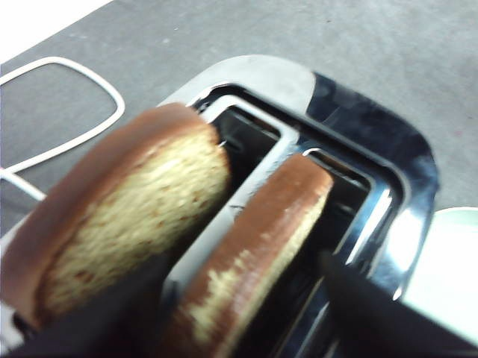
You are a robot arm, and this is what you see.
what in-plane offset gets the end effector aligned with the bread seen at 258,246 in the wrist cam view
Right by 0.1 in, up by 0.6 in
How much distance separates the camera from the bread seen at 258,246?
4.1 in
